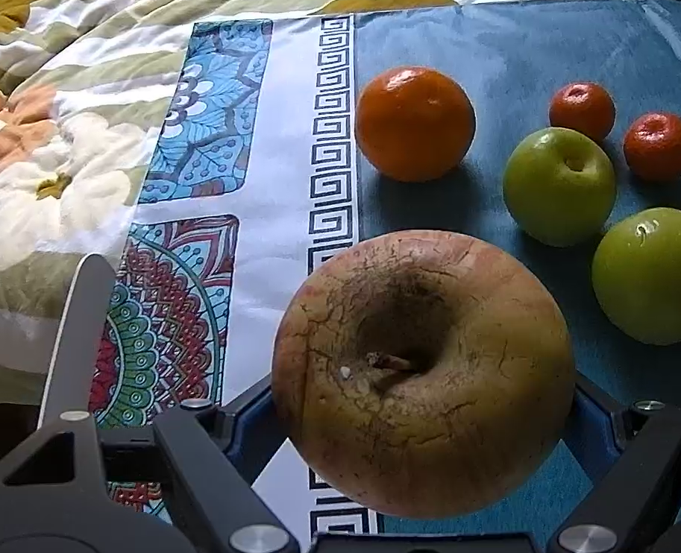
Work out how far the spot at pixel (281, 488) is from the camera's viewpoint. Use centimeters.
Around 20.8 centimeters.

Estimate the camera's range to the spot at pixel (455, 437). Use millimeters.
The spot at pixel (455, 437) sits about 102 millimeters away.

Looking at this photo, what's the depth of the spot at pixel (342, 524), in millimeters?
About 196 millimeters from the camera.

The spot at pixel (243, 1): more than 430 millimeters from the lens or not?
yes

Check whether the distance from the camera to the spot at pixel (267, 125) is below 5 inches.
no

